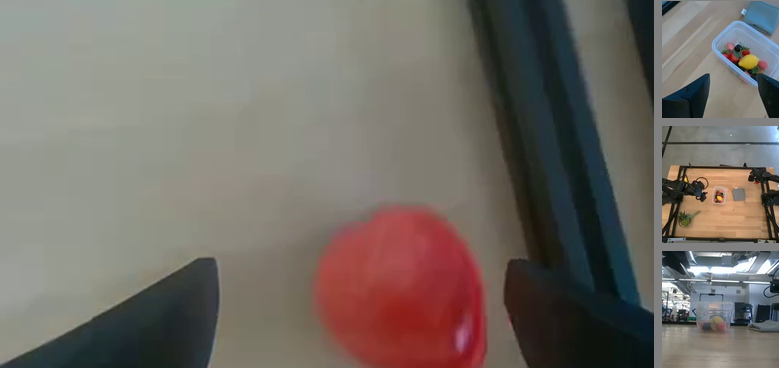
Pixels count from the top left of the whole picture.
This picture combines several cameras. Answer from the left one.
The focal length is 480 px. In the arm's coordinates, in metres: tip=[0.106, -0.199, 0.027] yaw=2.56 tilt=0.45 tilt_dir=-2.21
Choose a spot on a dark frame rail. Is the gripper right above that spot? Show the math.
Dark frame rail: pixel (552, 129)
Spot straight below the gripper: (364, 278)
Offset right in the image ≈ 0.056 m
Offset up in the image ≈ 0.043 m
Image right, in the arm's axes = (cos(yaw), sin(yaw)) = (cos(2.56), sin(2.56)) = (-0.836, 0.549)
Image up, in the arm's axes = (-sin(yaw), cos(yaw)) = (-0.549, -0.836)
Move = offset right · image right + offset up · image up = 0.056 · (-0.836, 0.549) + 0.043 · (-0.549, -0.836) = (-0.070, -0.005) m
Target = tip + move = (0.106, -0.199) + (-0.070, -0.005) = (0.036, -0.204) m
Distance to move = √((-0.070)² + (-0.005)²) = 0.070 m
Lined up (within 0.02 m)? 0.070 ≥ 0.02, so no
